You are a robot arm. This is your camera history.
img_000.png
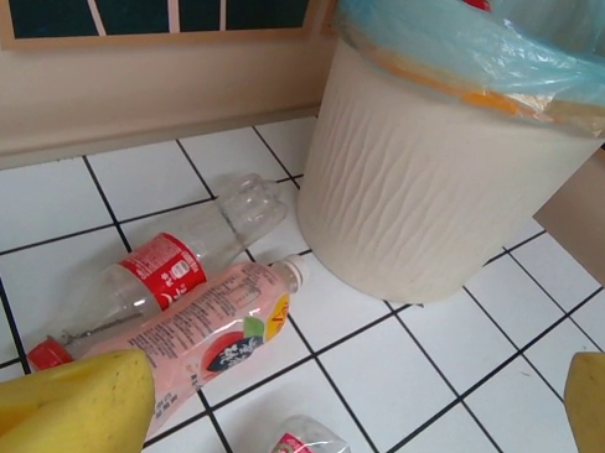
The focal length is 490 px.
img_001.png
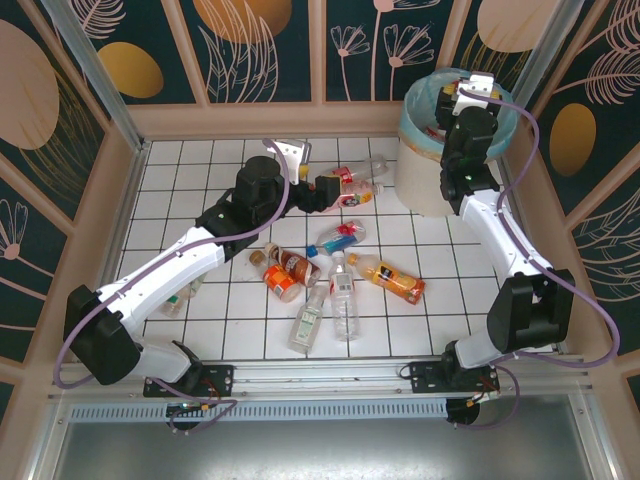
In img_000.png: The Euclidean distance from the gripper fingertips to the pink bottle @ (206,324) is 28.9 centimeters.
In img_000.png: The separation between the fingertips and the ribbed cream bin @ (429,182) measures 29.2 centimeters.
